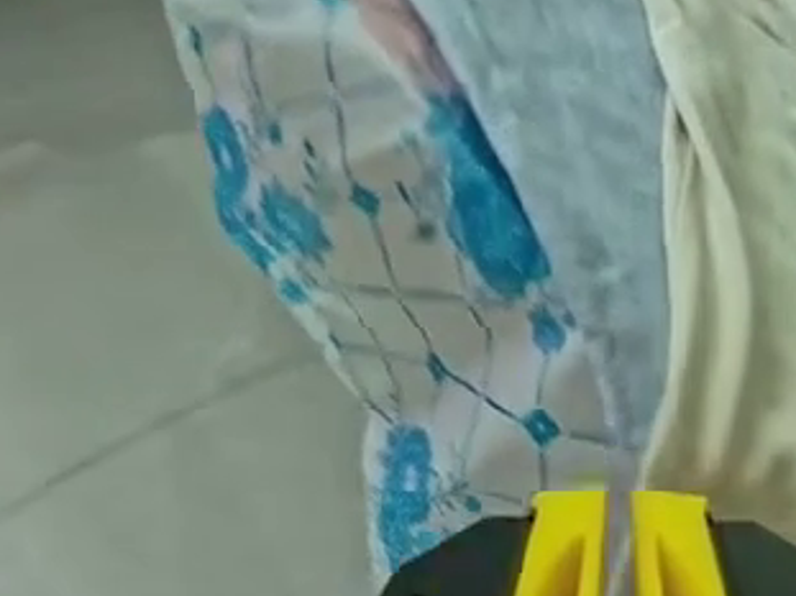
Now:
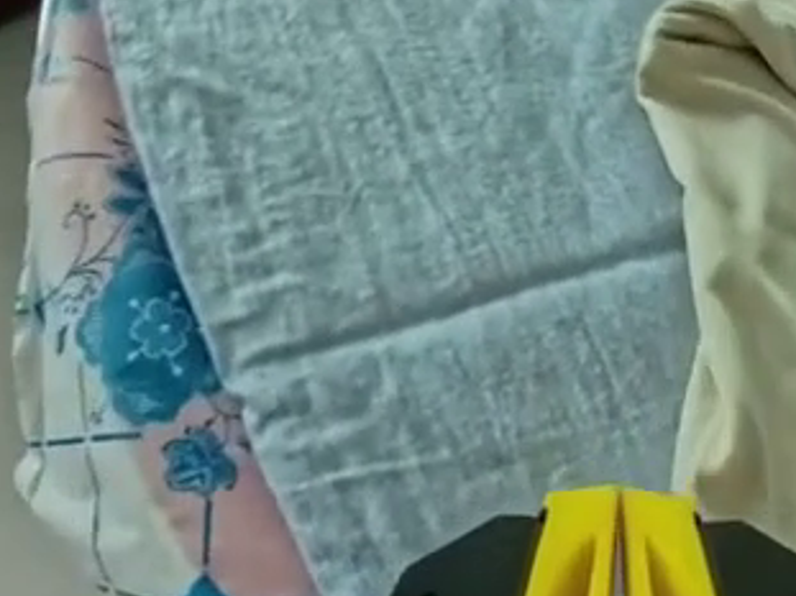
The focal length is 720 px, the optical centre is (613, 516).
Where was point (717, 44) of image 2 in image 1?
out of view
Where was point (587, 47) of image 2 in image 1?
out of view
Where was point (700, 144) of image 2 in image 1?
out of view
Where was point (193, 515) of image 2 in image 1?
out of view
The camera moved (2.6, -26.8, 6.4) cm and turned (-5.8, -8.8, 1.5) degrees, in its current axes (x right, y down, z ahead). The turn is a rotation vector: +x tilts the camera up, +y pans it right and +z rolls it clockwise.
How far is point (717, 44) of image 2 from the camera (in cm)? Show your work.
Match in image 1: out of view, so can't triangulate
Estimated depth ~ 29.3 cm
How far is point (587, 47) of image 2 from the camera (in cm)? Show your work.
Match in image 1: out of view, so can't triangulate
Estimated depth ~ 28.4 cm
